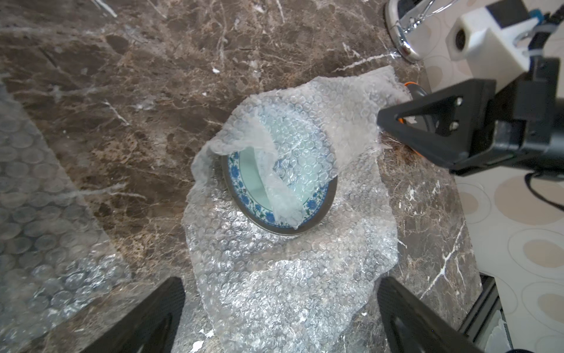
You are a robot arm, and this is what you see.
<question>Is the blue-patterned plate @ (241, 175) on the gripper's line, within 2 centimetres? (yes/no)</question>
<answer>No.</answer>
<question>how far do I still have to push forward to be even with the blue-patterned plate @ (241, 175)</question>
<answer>12.9 centimetres.</answer>
